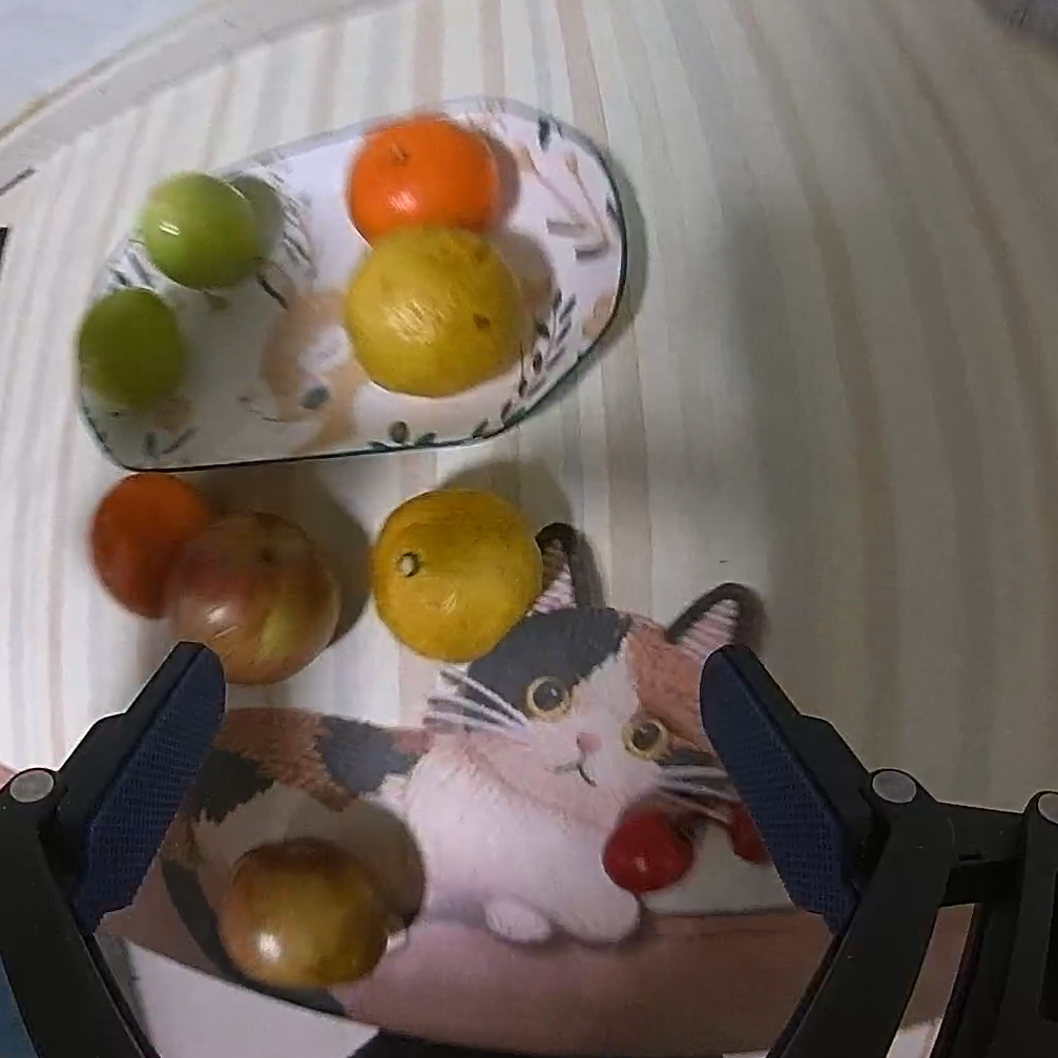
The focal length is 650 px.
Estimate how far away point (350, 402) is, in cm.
26.3
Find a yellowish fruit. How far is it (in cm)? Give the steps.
Pixel: (455, 557)
Endpoints: (457, 490), (457, 662)
Span in pixels = 662 − 490 = 172 px
True span ≈ 5.5 cm
Distance from the camera = focal length × true span ÷ span in pixels = 650 × 5.5 ÷ 172 = 20.8 cm
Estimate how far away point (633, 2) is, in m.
0.275
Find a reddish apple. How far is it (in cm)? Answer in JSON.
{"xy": [251, 590], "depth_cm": 20.8}
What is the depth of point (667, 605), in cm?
22.0
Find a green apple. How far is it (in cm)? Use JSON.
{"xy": [199, 221], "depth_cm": 25.4}
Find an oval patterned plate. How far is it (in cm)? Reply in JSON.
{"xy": [274, 387], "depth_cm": 28.1}
